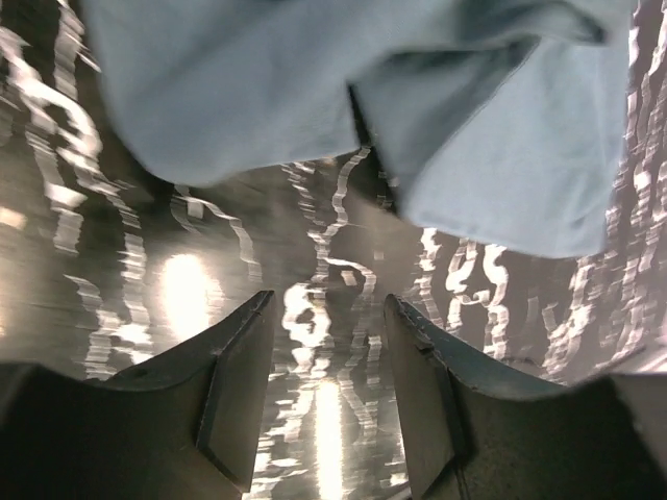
Distance of the point at (254, 274) from the lens, in inches? Number only.

8.6

Distance of the point at (431, 80) from the lens, in inches? Number only.

9.0

Distance of the point at (383, 320) from the lens, in inches? Number only.

10.9

Distance of the point at (199, 72) from the lens, in inches? Number only.

7.0

Distance of the point at (29, 288) from the lens, in inches? Number only.

6.5

Distance of the point at (360, 236) from the lens, in inches? Number only.

9.7

Is the point at (414, 335) more than 2.2 inches from where the picture was taken? Yes or no?

yes

Checking: how far is the point at (360, 236) from the point at (414, 335), in inches? Number only.

5.8

